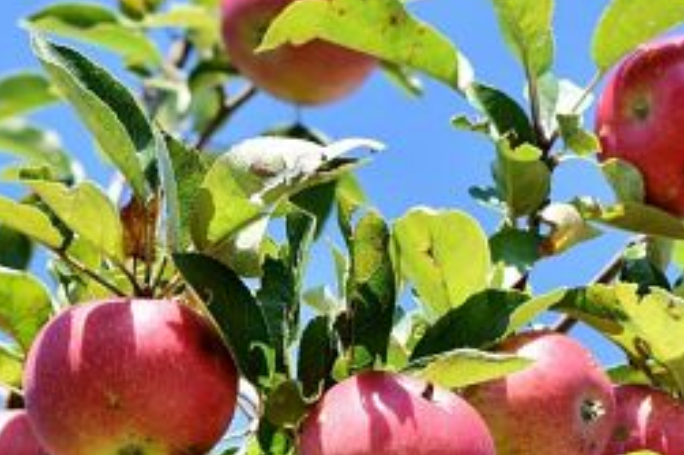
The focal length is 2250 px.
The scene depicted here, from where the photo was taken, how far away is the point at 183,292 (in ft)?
7.65

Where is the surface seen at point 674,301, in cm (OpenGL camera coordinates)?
(35, -8, -238)

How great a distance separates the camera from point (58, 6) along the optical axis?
12.5 feet

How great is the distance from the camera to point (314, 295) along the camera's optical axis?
263cm

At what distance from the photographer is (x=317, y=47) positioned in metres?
3.59

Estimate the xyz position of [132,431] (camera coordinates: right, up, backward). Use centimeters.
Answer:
(-20, -20, -214)

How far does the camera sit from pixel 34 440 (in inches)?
102

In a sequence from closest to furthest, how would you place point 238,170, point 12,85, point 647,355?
1. point 238,170
2. point 647,355
3. point 12,85

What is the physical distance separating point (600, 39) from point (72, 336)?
30.1 inches

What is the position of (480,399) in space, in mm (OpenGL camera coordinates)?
(146, -180, -2356)

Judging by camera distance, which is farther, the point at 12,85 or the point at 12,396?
the point at 12,85

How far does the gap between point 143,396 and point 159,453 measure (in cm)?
7

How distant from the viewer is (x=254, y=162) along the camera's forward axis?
2.23m

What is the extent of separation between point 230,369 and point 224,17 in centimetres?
153

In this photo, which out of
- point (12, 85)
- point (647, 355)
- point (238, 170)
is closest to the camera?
point (238, 170)

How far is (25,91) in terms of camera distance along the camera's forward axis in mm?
4150

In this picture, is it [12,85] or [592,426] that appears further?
[12,85]

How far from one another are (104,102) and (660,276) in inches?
27.2

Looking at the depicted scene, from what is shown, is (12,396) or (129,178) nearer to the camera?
(129,178)

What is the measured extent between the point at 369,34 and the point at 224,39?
118 centimetres

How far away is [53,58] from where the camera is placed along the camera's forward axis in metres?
2.19

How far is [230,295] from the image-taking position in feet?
7.14

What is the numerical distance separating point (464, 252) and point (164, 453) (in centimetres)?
36
